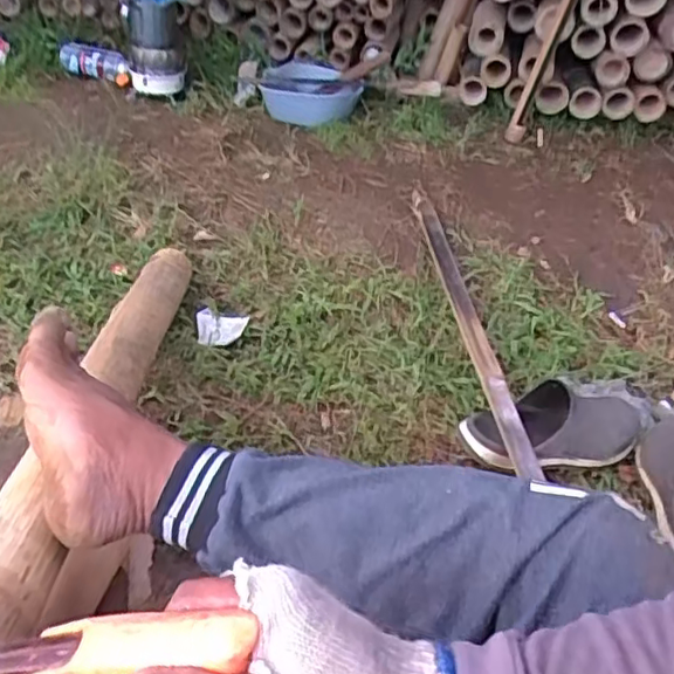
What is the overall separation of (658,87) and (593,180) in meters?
0.31

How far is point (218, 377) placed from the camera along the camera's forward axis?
3.110ft

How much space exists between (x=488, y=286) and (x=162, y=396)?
58.6cm

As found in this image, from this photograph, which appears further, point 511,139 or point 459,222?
point 511,139

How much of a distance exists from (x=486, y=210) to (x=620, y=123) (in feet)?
1.62

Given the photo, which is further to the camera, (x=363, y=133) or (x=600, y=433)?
(x=363, y=133)

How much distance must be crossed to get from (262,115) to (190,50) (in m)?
0.24

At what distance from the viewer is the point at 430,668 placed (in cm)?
30.1

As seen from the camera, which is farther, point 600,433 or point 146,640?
point 600,433

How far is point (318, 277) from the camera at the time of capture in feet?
3.74

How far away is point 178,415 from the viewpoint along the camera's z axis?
0.90 metres

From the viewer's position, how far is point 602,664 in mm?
303

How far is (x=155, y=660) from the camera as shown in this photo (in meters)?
0.29

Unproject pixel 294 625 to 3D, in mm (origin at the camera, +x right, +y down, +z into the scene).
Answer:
(-18, 122, 296)

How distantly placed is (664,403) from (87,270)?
35.72 inches

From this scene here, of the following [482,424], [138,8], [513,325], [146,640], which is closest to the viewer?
[146,640]

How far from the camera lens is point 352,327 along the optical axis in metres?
1.07

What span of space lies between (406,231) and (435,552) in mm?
838

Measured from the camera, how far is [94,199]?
1244 mm

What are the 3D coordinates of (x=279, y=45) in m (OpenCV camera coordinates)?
(-0.143, -0.722, 1.738)

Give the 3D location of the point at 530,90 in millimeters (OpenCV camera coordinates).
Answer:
(439, -558, 1592)

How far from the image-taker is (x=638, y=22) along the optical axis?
1484 millimetres

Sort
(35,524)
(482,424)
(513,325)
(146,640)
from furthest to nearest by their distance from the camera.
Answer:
(513,325), (482,424), (35,524), (146,640)
